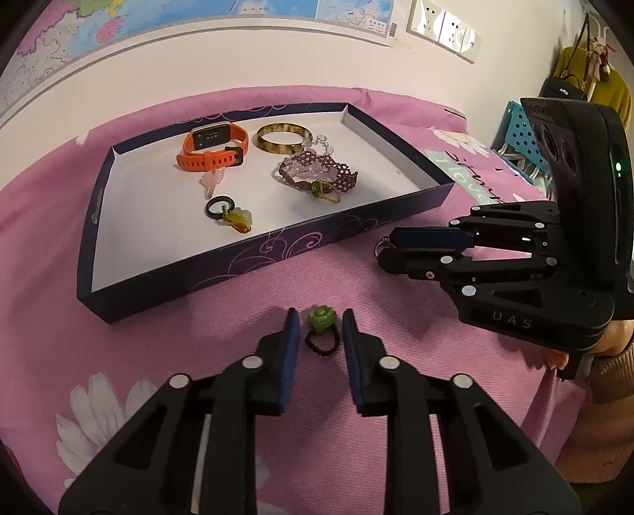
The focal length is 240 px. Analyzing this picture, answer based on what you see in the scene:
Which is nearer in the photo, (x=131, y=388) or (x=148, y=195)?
(x=131, y=388)

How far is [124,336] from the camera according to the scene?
0.329ft

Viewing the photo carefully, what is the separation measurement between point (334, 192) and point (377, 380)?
0.16 meters

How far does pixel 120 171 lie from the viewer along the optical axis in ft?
0.58

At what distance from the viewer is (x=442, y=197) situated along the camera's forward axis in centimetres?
20.5

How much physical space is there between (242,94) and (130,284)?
281 mm

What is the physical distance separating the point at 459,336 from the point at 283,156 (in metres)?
0.21

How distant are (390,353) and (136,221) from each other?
0.20 meters

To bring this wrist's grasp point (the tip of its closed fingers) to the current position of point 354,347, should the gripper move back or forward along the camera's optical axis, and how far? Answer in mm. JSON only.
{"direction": "back", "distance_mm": 40}

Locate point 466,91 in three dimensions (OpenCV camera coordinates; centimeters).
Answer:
(38.0, -42.3, 43.4)

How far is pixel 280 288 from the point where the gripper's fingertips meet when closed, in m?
0.03

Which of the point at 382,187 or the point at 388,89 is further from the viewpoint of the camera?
the point at 388,89

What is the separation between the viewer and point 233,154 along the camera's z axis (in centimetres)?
19.2

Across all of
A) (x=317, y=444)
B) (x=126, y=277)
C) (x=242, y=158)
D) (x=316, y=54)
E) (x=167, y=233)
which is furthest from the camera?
(x=316, y=54)

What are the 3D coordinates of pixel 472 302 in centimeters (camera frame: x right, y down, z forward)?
(6.8, 2.1, 9.1)

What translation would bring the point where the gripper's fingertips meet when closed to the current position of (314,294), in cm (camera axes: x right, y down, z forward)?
(-0.3, -1.2, 1.0)

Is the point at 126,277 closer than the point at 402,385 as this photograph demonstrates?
No

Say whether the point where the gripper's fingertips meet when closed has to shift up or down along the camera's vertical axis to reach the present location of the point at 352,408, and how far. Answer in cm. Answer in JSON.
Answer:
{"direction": "down", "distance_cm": 4.1}

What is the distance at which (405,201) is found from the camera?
0.17m

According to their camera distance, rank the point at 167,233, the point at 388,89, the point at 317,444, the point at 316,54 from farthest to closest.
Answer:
the point at 388,89
the point at 316,54
the point at 167,233
the point at 317,444

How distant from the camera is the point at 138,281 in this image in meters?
0.10

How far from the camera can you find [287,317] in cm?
11.2

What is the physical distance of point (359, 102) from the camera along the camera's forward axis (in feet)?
1.12

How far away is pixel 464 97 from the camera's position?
0.45m

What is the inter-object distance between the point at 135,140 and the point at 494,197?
1.453 feet

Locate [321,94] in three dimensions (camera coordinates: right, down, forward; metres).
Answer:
(0.003, -0.241, 0.309)

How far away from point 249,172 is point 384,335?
16.9 centimetres
